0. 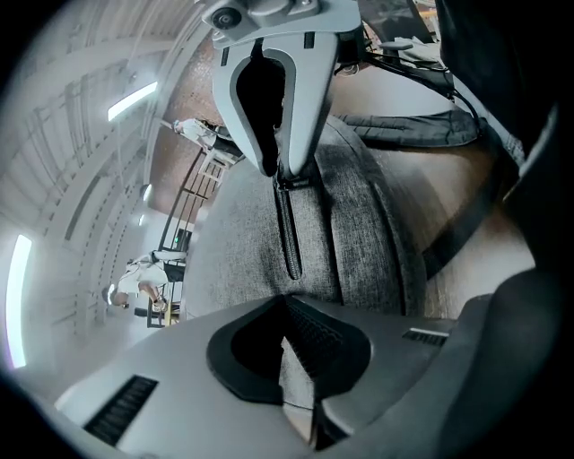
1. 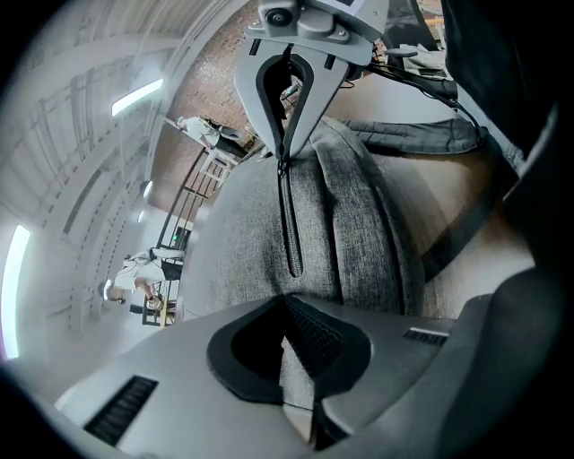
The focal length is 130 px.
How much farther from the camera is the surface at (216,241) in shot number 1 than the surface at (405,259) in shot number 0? 9.0 cm
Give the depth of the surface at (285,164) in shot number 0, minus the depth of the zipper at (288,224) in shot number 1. -3.6 cm
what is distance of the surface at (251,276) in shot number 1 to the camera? 12.2 cm
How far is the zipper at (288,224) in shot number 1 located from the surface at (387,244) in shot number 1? 8.1 cm
